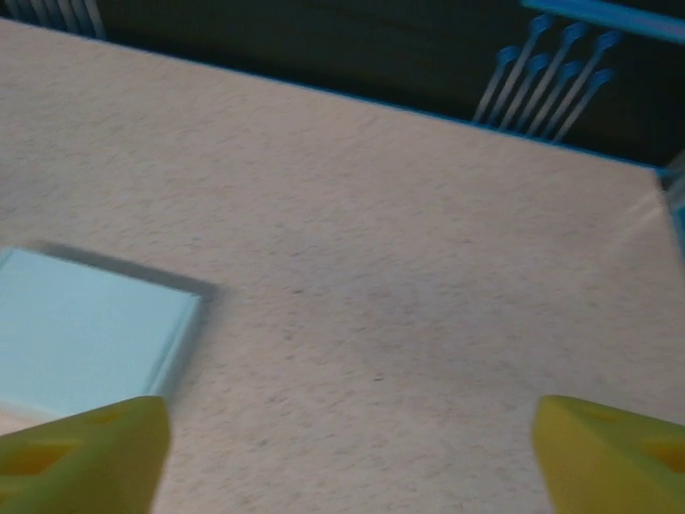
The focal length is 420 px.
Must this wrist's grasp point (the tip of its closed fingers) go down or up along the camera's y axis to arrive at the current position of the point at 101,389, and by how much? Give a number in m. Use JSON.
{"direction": "down", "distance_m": 0.049}

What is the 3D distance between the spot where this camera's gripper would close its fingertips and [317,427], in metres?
0.24

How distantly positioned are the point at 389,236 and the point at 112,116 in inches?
13.04

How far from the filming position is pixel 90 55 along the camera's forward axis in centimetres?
50.8

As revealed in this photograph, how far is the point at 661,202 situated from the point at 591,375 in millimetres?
276

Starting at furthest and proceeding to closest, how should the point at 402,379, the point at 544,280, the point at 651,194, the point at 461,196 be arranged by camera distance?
the point at 651,194 > the point at 461,196 > the point at 544,280 > the point at 402,379

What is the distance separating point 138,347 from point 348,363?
0.16 meters

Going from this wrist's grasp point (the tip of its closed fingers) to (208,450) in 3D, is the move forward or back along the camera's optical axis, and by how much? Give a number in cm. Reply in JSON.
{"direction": "forward", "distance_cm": 20.5}

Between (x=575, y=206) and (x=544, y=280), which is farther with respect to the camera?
(x=575, y=206)

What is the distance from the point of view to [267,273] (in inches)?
15.00

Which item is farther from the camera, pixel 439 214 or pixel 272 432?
pixel 439 214

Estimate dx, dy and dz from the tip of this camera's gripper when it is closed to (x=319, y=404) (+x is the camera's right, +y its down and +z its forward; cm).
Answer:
(-2.1, 7.7, 23.3)

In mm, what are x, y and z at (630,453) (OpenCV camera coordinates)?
(45, 30, 66)

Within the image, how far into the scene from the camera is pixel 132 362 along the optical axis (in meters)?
0.28

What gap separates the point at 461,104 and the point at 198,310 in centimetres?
40.9

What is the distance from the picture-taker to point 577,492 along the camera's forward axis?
78 mm

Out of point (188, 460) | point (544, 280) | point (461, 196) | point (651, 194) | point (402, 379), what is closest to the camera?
point (188, 460)

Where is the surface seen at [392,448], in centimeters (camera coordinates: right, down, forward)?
(3.6, 14.1, 31.5)

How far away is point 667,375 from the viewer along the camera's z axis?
380 mm

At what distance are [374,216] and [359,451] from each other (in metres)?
0.22

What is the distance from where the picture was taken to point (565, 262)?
43.4cm

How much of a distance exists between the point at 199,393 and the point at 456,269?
257 mm

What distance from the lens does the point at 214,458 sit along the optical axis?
296mm

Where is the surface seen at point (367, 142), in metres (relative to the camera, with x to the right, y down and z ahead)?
(0.028, -0.138, 0.490)

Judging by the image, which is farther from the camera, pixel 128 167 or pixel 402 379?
pixel 128 167

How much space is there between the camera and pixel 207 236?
393mm

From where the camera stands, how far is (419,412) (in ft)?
1.09
